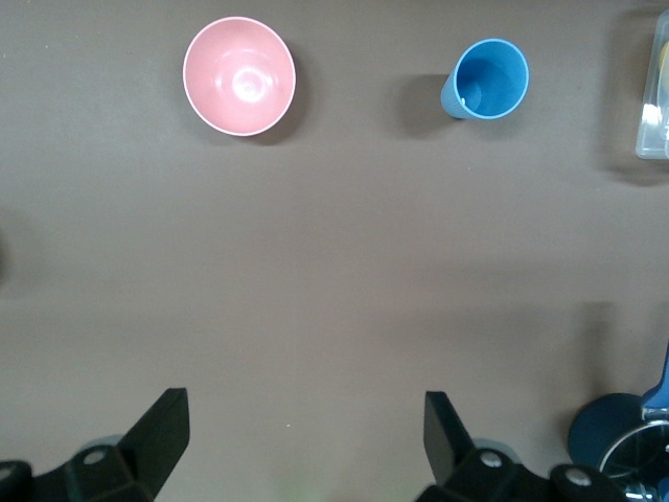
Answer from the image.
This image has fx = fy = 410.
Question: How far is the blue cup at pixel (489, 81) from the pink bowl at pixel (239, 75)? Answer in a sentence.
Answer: The vector from the blue cup at pixel (489, 81) to the pink bowl at pixel (239, 75) has a length of 0.324 m.

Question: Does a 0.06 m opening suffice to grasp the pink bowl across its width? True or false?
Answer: false

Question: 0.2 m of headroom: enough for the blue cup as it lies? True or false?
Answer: true

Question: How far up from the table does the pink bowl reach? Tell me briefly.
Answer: The pink bowl stands 0.044 m high.

